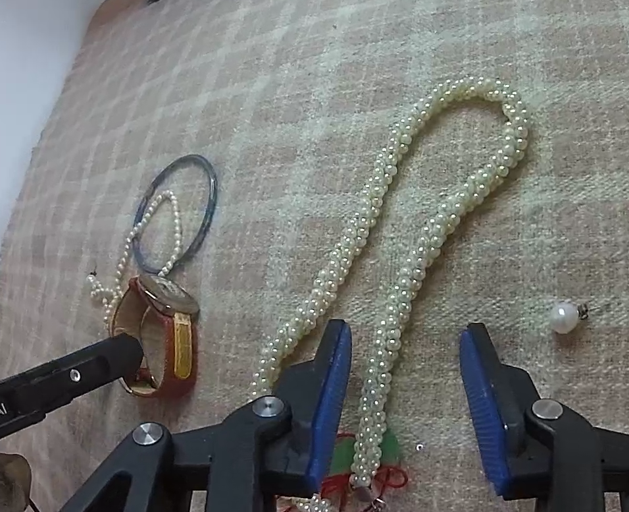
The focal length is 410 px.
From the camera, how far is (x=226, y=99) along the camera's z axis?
223 mm

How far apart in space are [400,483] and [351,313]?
0.200 feet

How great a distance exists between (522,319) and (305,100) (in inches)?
5.48

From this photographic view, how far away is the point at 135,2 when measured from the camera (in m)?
0.437

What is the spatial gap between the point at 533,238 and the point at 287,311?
9.3 centimetres

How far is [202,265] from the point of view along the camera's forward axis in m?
0.190

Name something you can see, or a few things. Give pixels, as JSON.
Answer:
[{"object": "thick twisted pearl necklace", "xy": [426, 240]}]

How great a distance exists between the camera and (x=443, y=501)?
107mm

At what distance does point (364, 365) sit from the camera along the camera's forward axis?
133 mm

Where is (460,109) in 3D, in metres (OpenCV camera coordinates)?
(0.054, -0.056, 0.140)

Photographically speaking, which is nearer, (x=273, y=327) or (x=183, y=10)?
(x=273, y=327)

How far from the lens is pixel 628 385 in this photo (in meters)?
0.086

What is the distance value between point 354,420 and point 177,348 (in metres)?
0.083

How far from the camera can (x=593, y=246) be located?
0.101m

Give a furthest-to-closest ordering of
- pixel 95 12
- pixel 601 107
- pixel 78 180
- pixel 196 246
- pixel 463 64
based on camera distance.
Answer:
pixel 95 12 → pixel 78 180 → pixel 196 246 → pixel 463 64 → pixel 601 107

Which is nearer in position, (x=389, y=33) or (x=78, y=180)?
(x=389, y=33)

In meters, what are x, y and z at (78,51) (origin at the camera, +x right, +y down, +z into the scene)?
(-0.387, -0.296, 0.496)

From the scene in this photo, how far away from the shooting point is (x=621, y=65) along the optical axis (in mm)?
106
